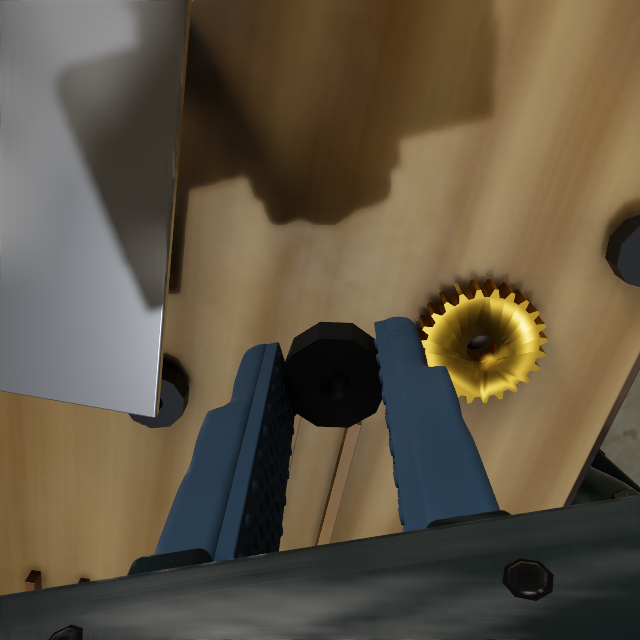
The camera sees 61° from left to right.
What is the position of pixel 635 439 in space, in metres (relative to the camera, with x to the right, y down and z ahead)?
(0.745, 0.282, 1.290)

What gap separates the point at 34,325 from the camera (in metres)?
0.173

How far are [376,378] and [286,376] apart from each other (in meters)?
0.023

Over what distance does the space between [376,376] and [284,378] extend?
2.4cm

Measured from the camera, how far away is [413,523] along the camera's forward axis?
81 mm

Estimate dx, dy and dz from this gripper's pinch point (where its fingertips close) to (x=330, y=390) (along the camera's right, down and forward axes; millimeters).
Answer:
(-1, 7, -4)

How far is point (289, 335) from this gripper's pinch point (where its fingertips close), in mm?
91

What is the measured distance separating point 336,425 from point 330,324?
28 millimetres

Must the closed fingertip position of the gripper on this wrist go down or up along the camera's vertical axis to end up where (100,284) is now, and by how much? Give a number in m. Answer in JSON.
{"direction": "up", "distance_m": 0.023}

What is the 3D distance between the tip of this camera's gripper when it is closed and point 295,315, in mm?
87

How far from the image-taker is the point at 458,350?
22.9 cm

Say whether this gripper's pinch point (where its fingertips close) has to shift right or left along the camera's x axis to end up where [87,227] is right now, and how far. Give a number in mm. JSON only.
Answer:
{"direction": "left", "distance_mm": 72}

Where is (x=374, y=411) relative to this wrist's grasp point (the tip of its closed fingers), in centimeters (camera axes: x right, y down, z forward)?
(1.1, 1.3, -0.6)

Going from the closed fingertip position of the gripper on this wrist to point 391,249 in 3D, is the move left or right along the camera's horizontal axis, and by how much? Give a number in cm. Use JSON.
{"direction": "right", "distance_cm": 2.5}

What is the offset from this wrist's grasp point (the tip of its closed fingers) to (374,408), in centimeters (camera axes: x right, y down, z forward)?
(1.1, 1.2, -0.7)

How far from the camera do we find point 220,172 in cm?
21.3

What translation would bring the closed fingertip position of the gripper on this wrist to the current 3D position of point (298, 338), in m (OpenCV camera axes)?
(-0.010, -0.007, -0.006)

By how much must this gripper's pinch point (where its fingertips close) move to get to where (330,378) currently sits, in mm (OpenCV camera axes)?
(-1, 5, 1)

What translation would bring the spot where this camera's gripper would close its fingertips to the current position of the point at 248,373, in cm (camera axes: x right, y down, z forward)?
(-2.2, 0.2, -1.7)

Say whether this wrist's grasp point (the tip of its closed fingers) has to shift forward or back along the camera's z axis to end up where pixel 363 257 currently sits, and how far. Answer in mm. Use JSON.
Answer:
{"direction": "forward", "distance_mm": 73}
